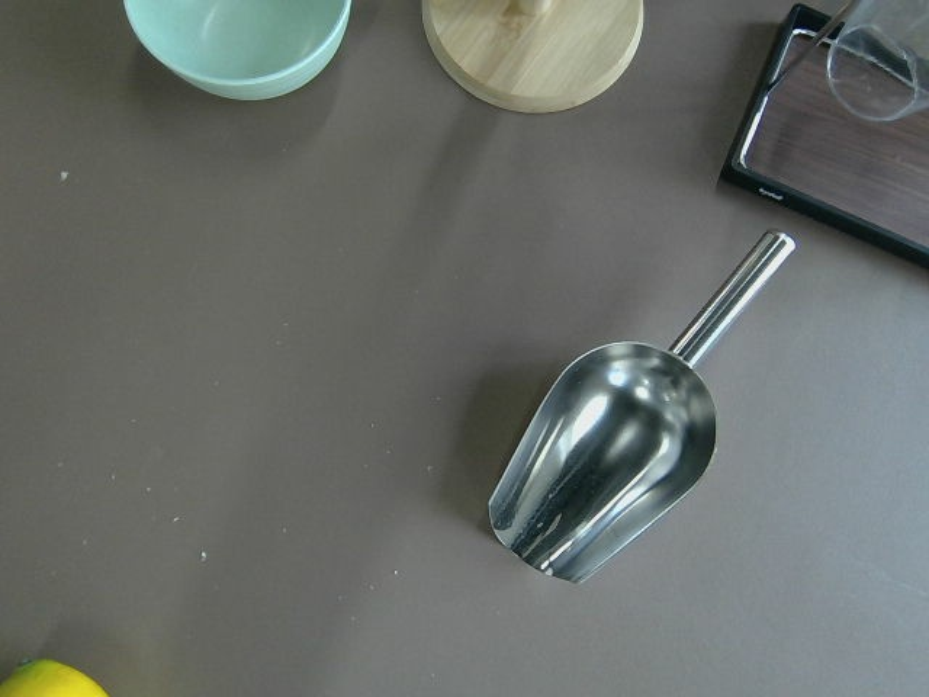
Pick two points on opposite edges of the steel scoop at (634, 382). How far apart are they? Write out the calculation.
Real size: about 8.4 cm
Opposite edges: (588, 352), (715, 437)
Size in pixels = sqrt((715 - 588)^2 + (437 - 352)^2) = 153 px
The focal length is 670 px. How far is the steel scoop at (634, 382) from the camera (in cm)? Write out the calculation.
Depth = focal length * real size / size in pixels = 670 * 8.4 / 153 = 36.8 cm
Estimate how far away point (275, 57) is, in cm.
43.9
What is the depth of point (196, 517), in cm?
39.9
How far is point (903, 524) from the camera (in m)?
0.415
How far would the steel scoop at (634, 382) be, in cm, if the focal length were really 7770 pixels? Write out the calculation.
Depth = focal length * real size / size in pixels = 7770 * 8.4 / 153 = 426.6 cm
